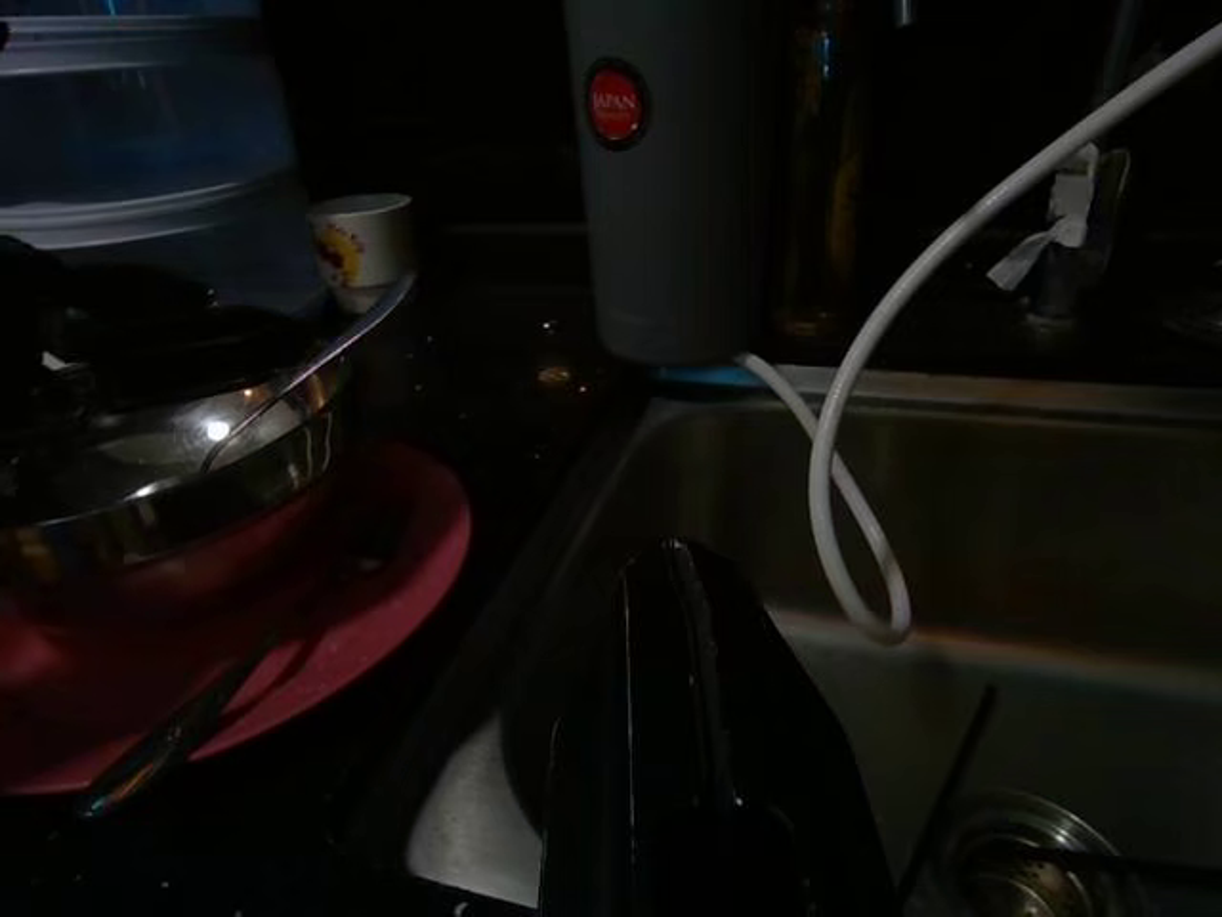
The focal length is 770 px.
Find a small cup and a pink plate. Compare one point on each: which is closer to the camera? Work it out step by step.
Small cup: pixel (363, 230), depth ≈ 59.7 cm
Pink plate: pixel (83, 692), depth ≈ 27.1 cm
Comparison: 27.1 < 59.7
Closer to the camera: pink plate
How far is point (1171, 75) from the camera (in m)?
0.33
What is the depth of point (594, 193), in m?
0.47
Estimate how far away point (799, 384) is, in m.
0.51
